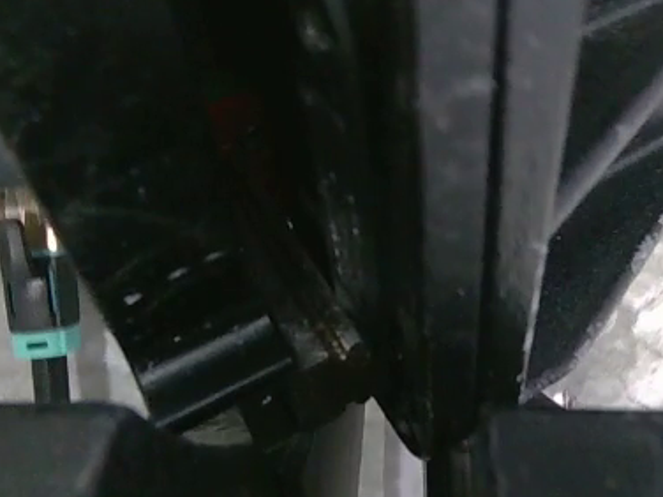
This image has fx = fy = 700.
Of the two, point (600, 97) and point (595, 381), the farther is point (595, 381).
Measured point to point, point (351, 448) and point (595, 381) are 2.9 inches apart.
A string stretched from point (600, 97) to point (245, 122) would measure 1.3 inches.
The distance between the lens and point (351, 448) is 4.4 inches.
The camera sees point (245, 122) at a depth of 2.6 inches.
In this image, the depth of point (506, 73) is roughly 1.3 inches.
